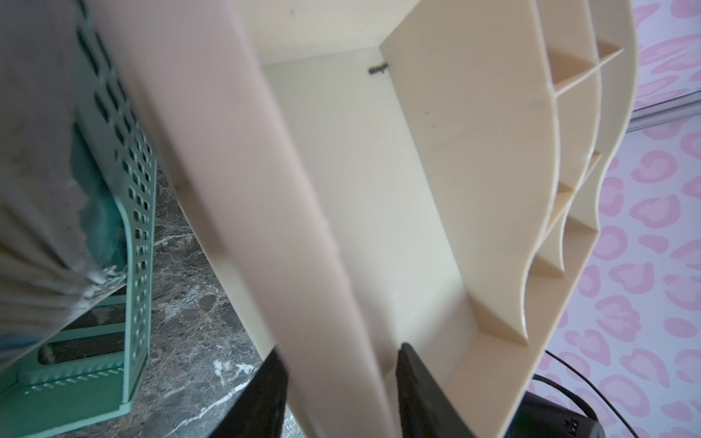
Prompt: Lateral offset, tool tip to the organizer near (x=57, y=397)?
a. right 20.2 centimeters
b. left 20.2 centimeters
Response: b

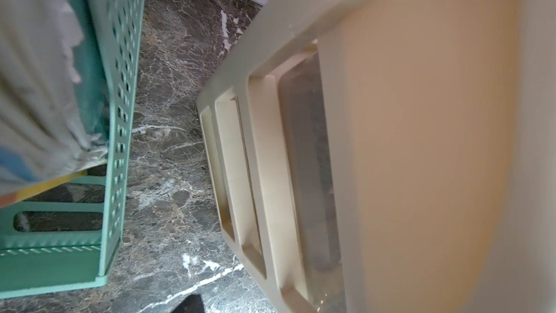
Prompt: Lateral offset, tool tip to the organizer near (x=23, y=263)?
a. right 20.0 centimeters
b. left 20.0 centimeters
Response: b

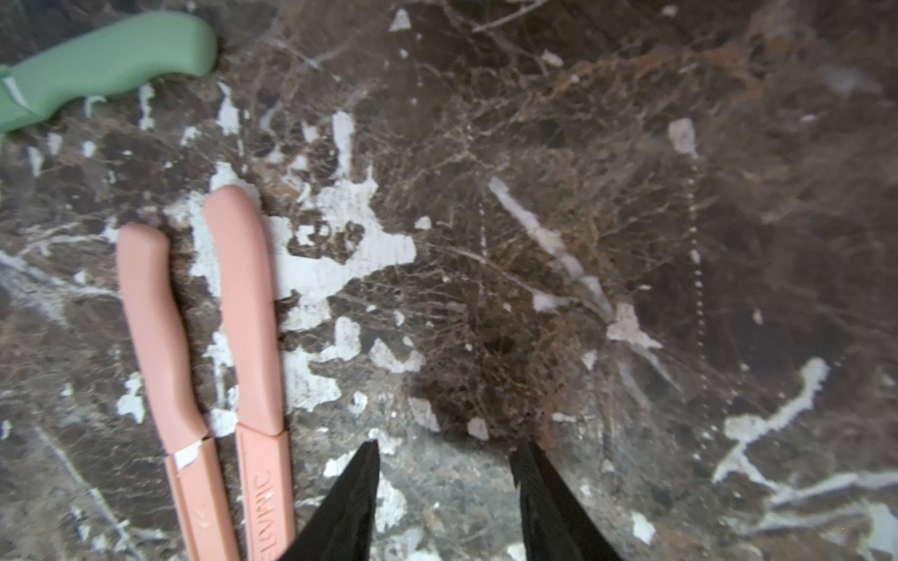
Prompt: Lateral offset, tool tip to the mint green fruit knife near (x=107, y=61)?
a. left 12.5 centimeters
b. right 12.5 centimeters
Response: a

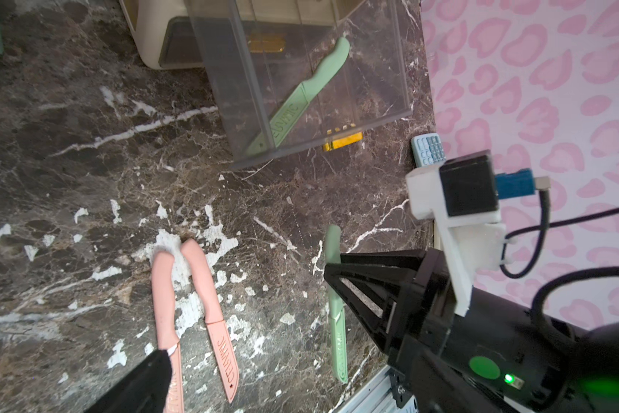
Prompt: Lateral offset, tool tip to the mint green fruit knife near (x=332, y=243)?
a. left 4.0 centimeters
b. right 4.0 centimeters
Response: b

